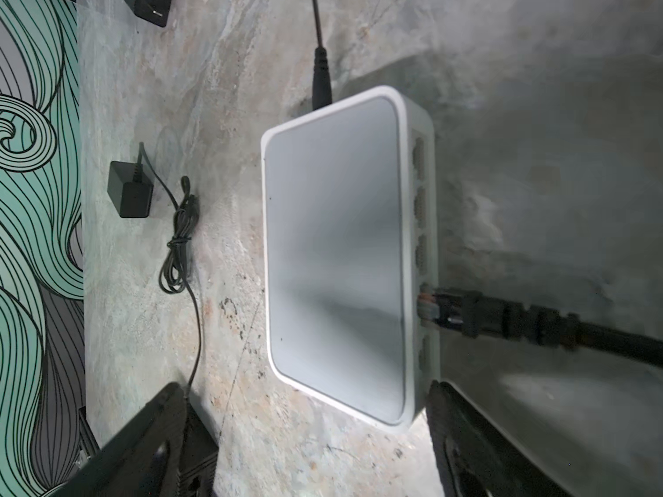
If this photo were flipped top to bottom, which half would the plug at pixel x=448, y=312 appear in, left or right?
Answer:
Right
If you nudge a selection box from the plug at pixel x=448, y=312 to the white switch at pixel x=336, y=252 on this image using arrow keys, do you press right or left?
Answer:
Left
